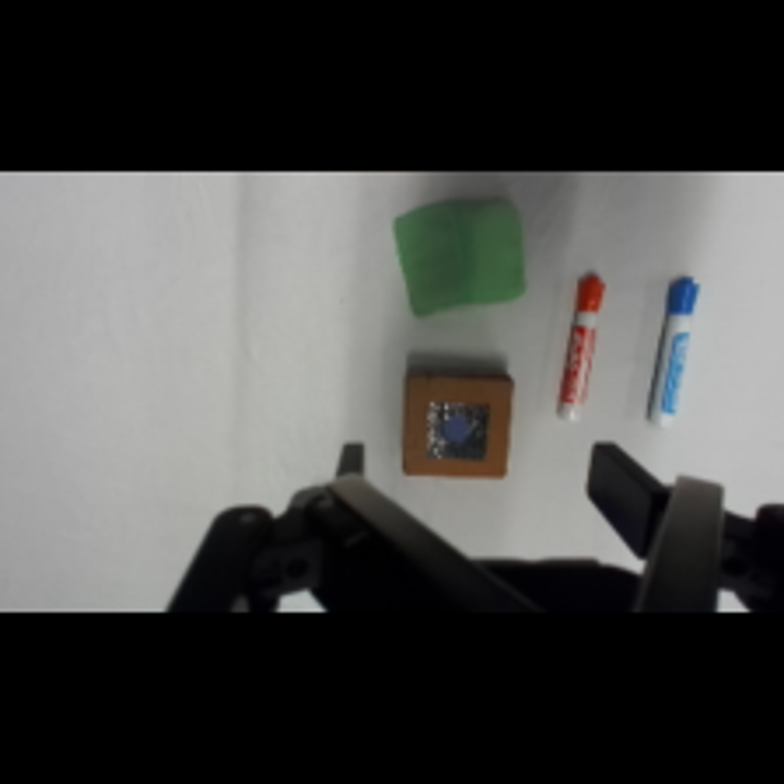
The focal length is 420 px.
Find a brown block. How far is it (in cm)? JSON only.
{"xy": [428, 397], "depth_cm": 36.1}
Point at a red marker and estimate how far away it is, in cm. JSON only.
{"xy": [593, 288], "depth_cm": 36.1}
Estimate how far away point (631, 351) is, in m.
0.380
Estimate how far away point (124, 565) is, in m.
0.458
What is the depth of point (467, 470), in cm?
37.8
